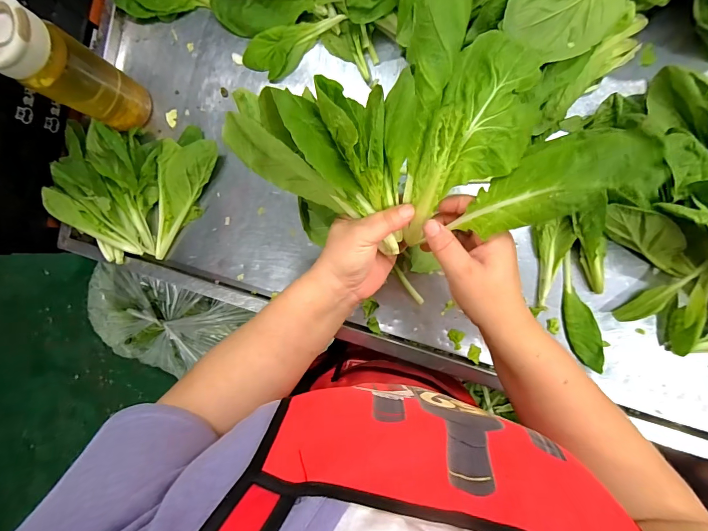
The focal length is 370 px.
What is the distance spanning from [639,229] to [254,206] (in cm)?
47.6

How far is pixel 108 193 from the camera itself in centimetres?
50.0

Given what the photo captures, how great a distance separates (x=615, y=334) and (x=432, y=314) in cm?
22.6

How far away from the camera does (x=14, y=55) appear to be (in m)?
0.34

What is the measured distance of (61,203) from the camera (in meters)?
0.50

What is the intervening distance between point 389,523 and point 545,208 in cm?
23.4

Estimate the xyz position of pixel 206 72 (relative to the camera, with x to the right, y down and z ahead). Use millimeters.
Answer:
(-218, -284, 532)

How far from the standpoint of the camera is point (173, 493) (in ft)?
0.62

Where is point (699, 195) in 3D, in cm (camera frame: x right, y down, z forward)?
(36.8, -7.5, 40.9)

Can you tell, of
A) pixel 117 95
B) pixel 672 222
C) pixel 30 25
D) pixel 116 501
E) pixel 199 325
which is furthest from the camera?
pixel 199 325

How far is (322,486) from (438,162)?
0.24m

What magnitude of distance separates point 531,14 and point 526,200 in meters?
0.25

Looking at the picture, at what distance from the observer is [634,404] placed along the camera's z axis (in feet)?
1.57

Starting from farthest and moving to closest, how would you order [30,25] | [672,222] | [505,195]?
[672,222] → [30,25] → [505,195]

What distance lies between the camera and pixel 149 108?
53.1 centimetres

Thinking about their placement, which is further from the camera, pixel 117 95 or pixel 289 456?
pixel 117 95

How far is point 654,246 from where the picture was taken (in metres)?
0.44

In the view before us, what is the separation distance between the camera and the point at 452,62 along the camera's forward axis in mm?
288

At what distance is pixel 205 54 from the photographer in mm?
533

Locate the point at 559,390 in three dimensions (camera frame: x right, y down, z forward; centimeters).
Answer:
(16.8, 10.3, 30.9)

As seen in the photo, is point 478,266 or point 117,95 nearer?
point 478,266

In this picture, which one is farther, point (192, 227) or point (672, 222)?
point (192, 227)

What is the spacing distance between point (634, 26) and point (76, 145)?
2.409 feet
